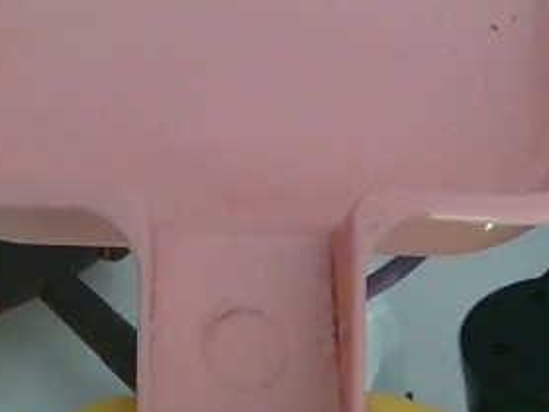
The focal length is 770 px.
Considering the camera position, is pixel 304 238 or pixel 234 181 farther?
pixel 234 181

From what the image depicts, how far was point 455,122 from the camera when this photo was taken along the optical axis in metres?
0.14

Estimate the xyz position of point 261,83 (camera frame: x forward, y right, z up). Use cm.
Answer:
(13.4, -0.2, 2.1)

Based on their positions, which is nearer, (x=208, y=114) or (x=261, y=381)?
(x=261, y=381)

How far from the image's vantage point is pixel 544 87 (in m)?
0.14

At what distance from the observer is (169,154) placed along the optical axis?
0.13m

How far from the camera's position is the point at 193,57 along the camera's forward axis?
13.4 centimetres

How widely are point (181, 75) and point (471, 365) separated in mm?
128

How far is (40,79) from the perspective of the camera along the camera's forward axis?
0.13m

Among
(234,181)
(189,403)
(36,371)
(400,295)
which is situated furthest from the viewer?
(400,295)

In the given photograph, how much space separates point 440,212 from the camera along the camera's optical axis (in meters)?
0.09

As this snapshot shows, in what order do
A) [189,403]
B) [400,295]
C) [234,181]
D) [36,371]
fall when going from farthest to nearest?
[400,295] > [36,371] > [234,181] > [189,403]

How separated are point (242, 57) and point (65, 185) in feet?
0.19

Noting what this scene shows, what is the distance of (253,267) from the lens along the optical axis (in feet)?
0.29

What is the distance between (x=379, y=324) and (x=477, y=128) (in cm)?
34.6

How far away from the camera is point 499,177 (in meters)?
0.13

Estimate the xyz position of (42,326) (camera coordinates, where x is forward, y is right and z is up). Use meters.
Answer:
(0.417, -0.126, -0.065)

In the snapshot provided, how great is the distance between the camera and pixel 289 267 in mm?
89

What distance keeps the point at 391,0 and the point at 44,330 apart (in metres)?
0.33

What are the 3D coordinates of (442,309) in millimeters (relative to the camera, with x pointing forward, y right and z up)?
(492, 104, -64)

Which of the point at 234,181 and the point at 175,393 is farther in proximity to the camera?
the point at 234,181

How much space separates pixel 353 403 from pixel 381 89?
0.07m
